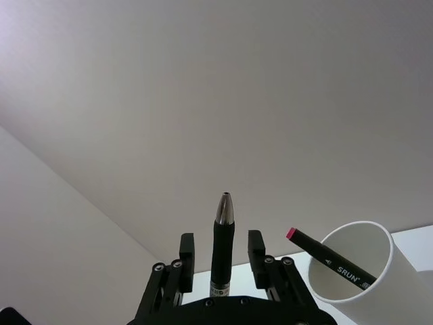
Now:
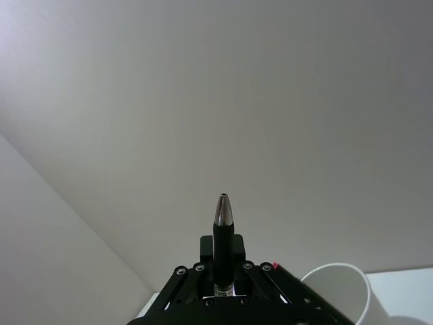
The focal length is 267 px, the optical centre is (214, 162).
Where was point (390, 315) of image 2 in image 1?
[417, 270]
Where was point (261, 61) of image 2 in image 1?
[260, 22]
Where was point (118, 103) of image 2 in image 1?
[121, 89]
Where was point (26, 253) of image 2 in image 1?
[53, 248]
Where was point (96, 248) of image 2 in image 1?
[119, 238]
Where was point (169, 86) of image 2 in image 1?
[169, 63]
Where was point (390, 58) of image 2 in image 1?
out of view
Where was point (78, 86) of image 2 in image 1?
[79, 77]
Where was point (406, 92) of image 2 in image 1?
[420, 31]
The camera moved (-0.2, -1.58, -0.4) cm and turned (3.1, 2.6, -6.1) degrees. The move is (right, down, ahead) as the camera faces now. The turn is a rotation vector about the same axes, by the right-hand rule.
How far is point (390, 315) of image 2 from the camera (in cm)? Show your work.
Same point in image 1: (417, 270)
Lens distortion: small
With the camera's turn undone = (417, 270) rotated by (-3.1, -2.6, 6.1) degrees = (390, 304)
Parallax in y = 304 - 315 = -11 px
Pixels from centre = 304 - 162 = 142 px
Depth = (focal length * move down - pixels from centre * move ahead) / parallax = (267 * (-1.58) - 142 * (-0.4)) / (-11) = (-421.86 - (-56.8)) / (-11) = -365.06 / (-11) = 33.2 cm
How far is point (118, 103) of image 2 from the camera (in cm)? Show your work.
Same point in image 1: (121, 89)
Lens distortion: small
With the camera's turn undone = (121, 89) rotated by (-3.1, -2.6, 6.1) degrees = (116, 93)
Parallax in y = 93 - 103 = -10 px
Pixels from centre = 93 - 162 = -69 px
Depth = (focal length * move down - pixels from centre * move ahead) / parallax = (267 * (-1.58) - (-69) * (-0.4)) / (-10) = (-421.86 - 27.6) / (-10) = -449.46 / (-10) = 44.9 cm
